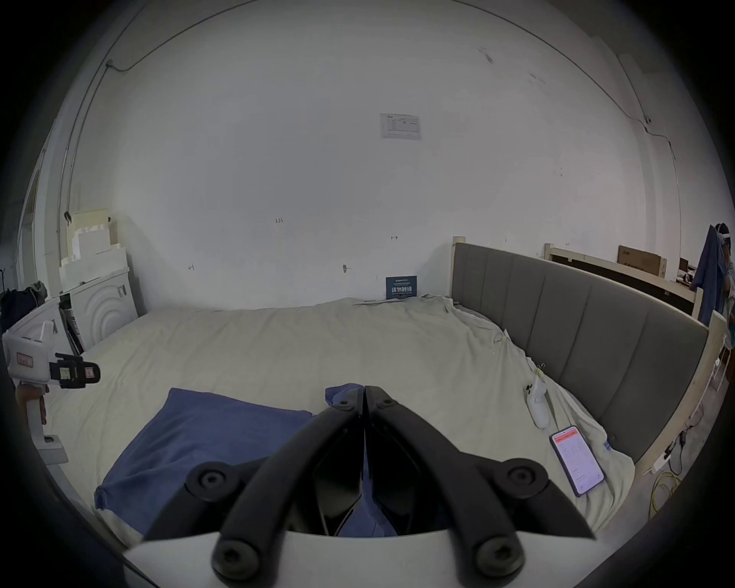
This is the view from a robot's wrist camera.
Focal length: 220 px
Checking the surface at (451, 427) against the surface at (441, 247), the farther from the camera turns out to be the surface at (441, 247).
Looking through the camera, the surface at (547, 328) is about 45 centimeters away.
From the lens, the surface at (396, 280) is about 120 centimeters away.
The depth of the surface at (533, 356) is 50 centimeters.
